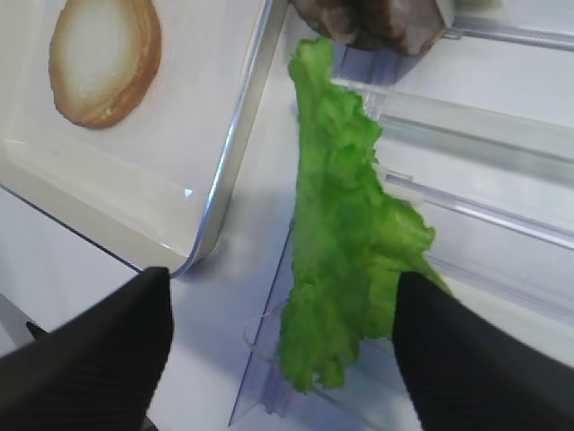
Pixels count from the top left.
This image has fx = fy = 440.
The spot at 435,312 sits 9.5 centimeters from the camera.
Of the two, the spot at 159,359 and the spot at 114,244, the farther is the spot at 114,244.
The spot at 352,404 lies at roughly 21.0 centimeters from the camera.
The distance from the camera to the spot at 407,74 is 20.2 centimeters.
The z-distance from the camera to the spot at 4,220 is 36.5 centimeters.
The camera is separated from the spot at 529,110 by 17.7 centimeters.
